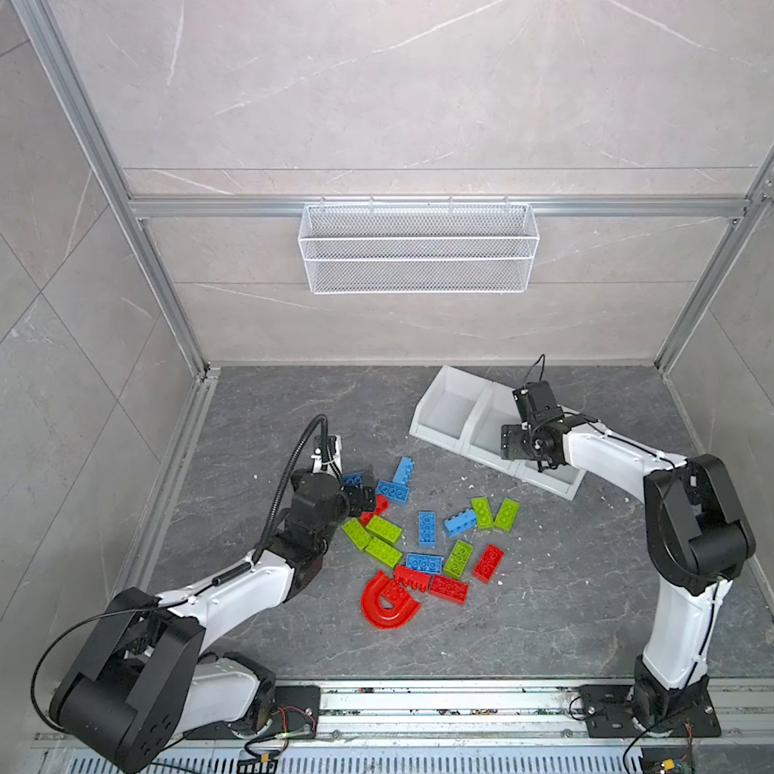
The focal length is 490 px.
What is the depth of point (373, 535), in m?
0.93
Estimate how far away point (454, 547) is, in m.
0.91
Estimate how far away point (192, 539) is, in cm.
93.9
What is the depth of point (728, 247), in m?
1.00
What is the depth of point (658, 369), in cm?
126.1
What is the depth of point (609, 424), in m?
1.10
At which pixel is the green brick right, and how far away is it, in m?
(455, 565), 0.882 m
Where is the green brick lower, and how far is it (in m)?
(383, 551), 0.905 m
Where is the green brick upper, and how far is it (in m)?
(388, 531), 0.929 m
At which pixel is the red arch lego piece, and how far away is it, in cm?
(404, 605), 84.8 cm
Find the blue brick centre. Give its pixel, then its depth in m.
(429, 539), 0.921 m
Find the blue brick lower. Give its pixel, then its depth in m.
(430, 564), 0.886 m
